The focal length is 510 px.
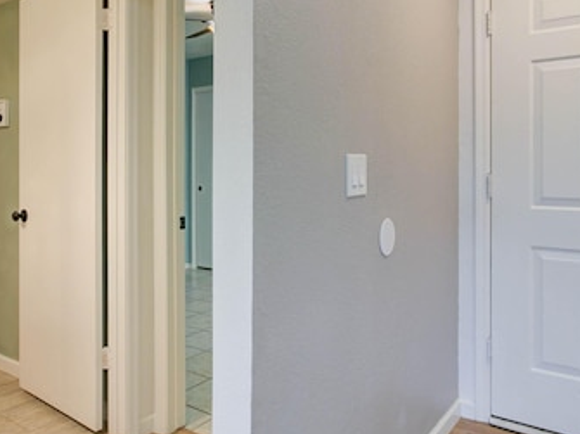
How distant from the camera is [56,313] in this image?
2.50m

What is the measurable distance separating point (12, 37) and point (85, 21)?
97 cm

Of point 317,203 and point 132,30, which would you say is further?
point 132,30

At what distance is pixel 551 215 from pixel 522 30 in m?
0.80

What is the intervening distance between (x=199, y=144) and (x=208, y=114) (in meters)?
0.37

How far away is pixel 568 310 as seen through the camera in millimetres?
2266

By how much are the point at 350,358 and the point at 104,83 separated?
5.25ft

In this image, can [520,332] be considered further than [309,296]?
Yes

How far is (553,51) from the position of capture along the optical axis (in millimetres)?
2192

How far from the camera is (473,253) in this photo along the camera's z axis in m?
2.42

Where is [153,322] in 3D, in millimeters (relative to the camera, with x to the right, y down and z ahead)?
(-647, 490, 2379)

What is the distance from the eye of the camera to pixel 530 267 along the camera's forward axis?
7.62 feet

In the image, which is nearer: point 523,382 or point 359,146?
point 359,146

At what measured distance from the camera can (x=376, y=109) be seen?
1.63m

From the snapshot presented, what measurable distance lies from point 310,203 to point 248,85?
0.36 m

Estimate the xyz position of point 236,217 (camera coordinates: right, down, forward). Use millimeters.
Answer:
(-123, -2, 1134)

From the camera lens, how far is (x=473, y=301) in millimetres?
2447

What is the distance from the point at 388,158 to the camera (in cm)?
172

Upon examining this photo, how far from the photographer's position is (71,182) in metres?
2.35

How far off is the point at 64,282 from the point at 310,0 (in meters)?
1.85

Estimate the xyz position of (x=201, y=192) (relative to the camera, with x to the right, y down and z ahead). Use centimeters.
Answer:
(-108, -30, 605)
